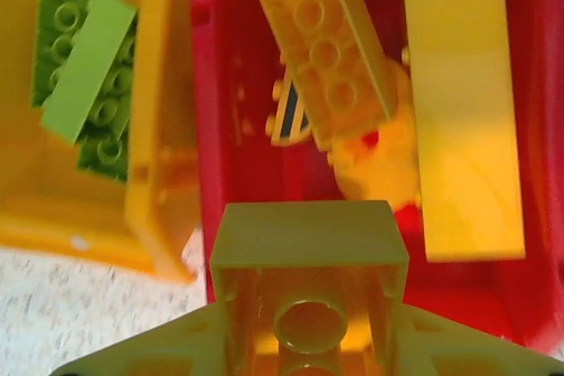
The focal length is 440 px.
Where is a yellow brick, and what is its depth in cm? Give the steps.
Pixel: (458, 48)
Opposite edges: (415, 112), (512, 104)
Span in pixels = √((512 − 415)² + (112 − 104)²) = 97 px
Physical span ≈ 3.1 cm
Depth = focal length × physical span ÷ span in pixels = 440 × 3.1 ÷ 97 = 14.1 cm
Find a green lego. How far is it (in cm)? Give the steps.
Pixel: (103, 47)
Opposite edges: (68, 142), (127, 3)
Span in pixels = √((127 − 68)² + (142 − 3)²) = 151 px
Physical span ≈ 6.3 cm
Depth = focal length × physical span ÷ span in pixels = 440 × 6.3 ÷ 151 = 18.4 cm
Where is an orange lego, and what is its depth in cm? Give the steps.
Pixel: (315, 6)
Opposite edges: (286, 65), (374, 29)
Span in pixels = √((374 − 286)² + (65 − 29)²) = 95 px
Physical span ≈ 3.5 cm
Depth = focal length × physical span ÷ span in pixels = 440 × 3.5 ÷ 95 = 16.2 cm
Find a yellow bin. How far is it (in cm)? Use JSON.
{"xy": [16, 188], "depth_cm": 23.0}
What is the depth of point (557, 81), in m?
0.130
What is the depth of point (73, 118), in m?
0.183
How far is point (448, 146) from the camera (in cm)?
14.6
